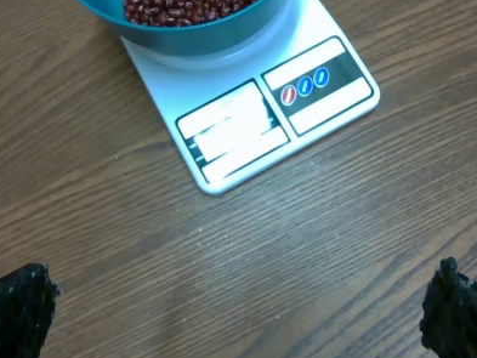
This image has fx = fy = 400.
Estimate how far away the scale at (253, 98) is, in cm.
30.5
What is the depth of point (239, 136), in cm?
28.8
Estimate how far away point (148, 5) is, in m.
0.292
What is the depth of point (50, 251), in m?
0.290
